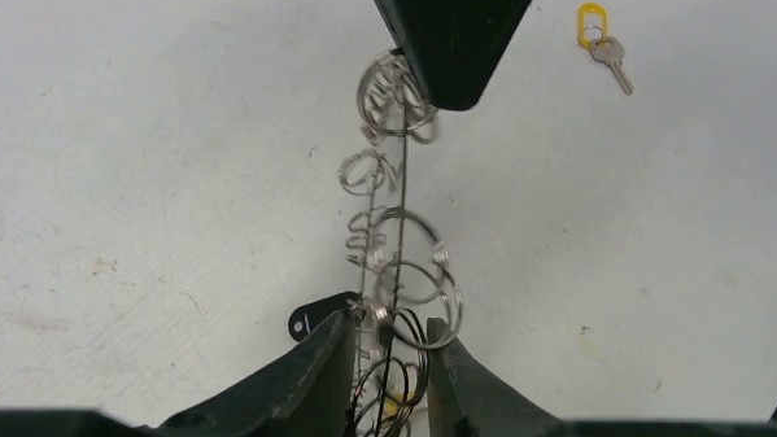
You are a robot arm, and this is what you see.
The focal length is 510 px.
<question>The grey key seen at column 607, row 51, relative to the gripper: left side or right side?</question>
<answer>My answer: right.</answer>
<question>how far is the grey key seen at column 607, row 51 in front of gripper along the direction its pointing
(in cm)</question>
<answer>29.1 cm from the fingertips.</answer>
